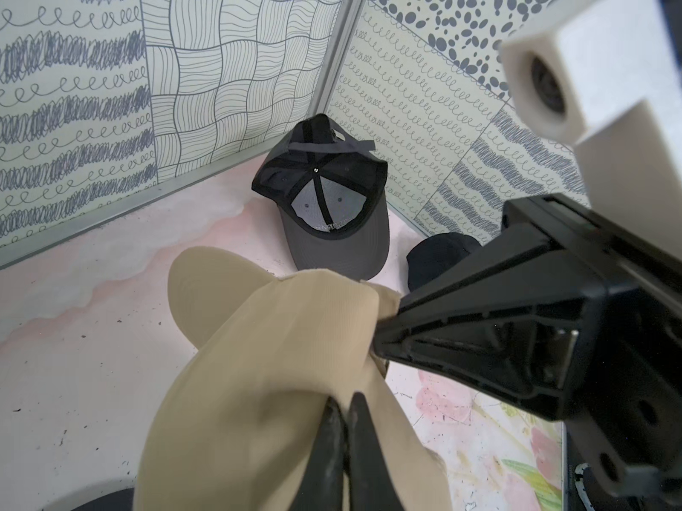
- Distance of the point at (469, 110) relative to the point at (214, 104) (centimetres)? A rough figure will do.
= 45
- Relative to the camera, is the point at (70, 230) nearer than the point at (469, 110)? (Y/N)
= Y
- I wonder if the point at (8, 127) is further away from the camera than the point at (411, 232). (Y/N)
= N
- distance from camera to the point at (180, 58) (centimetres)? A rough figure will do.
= 36
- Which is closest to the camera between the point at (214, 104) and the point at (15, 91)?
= point at (15, 91)
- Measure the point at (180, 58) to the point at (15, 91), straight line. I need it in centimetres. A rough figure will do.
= 16
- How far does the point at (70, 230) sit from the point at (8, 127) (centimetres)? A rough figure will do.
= 13
